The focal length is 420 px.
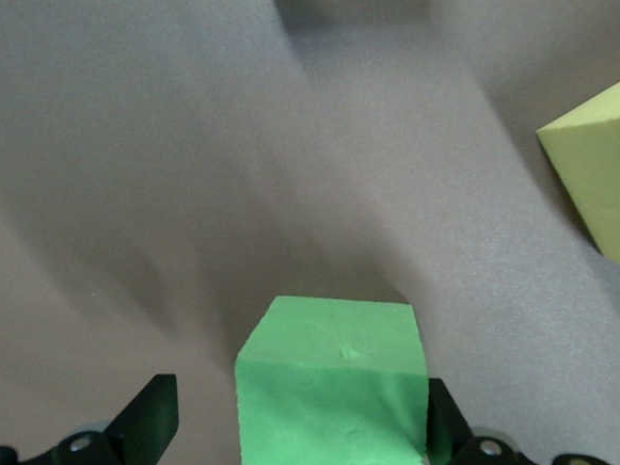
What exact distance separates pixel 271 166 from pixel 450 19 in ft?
0.294

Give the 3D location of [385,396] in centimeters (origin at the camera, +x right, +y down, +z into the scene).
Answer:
(2.2, 4.7, 11.7)

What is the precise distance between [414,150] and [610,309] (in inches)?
4.16

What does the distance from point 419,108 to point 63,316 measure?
0.189m

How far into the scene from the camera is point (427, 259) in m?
0.173

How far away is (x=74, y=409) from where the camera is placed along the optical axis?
0.688 feet

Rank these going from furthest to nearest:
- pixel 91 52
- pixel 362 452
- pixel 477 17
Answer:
pixel 91 52
pixel 477 17
pixel 362 452

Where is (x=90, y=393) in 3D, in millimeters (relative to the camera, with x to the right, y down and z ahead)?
(-109, 80, 207)

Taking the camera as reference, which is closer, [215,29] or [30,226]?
[215,29]

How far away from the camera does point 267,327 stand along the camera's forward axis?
0.145 m

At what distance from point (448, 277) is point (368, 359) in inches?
2.65

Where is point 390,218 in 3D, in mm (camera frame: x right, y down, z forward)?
(34, -6, 172)

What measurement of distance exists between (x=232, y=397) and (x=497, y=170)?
0.513 feet

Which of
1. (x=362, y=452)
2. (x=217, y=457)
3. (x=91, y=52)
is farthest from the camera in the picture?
(x=217, y=457)

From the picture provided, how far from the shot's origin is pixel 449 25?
15.6 cm

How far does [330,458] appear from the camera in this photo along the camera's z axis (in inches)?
4.80

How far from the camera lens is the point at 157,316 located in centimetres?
19.4

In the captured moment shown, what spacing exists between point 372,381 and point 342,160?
0.090m

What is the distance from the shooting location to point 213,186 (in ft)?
0.590

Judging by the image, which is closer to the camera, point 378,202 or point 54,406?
point 378,202

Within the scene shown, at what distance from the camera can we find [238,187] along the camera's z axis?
0.586ft

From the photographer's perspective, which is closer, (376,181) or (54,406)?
(376,181)

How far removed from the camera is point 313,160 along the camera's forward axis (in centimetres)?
17.2
